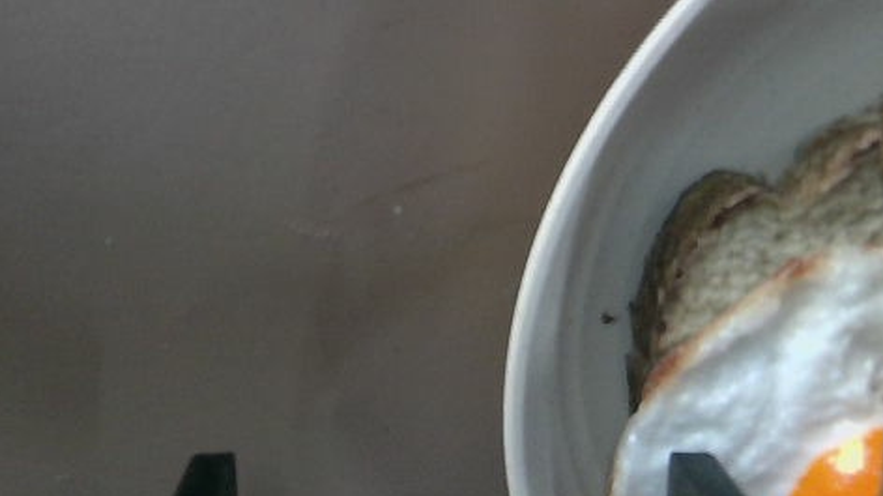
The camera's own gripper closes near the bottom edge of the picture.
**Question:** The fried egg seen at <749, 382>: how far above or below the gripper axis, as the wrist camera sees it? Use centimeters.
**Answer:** 2.5 centimeters up

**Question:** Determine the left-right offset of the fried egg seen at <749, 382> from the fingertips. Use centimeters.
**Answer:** 5.0 centimeters to the right

